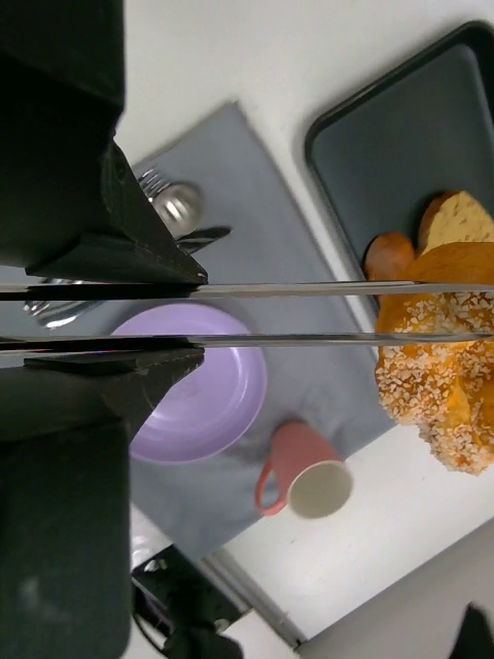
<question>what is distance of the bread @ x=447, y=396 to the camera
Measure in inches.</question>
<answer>Approximately 7.9 inches.</answer>
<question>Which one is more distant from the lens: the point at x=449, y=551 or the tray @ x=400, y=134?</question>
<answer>The point at x=449, y=551, it's more distant.</answer>
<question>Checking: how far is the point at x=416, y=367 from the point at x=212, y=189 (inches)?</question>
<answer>Just about 11.5 inches.</answer>
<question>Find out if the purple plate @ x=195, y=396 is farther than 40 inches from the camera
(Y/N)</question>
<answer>N</answer>
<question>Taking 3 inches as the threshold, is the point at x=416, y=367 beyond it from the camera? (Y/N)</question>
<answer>Y</answer>
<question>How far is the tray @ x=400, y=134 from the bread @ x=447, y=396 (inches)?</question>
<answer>About 14.1 inches.</answer>
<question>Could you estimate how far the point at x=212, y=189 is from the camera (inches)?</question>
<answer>Roughly 16.2 inches.</answer>
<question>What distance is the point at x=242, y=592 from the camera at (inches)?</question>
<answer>24.4 inches.</answer>
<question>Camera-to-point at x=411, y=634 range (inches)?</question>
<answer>Maybe 26.7 inches.</answer>
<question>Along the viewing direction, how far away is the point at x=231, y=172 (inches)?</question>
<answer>16.0 inches or so.</answer>
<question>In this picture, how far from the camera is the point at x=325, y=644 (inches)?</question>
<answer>27.7 inches.</answer>
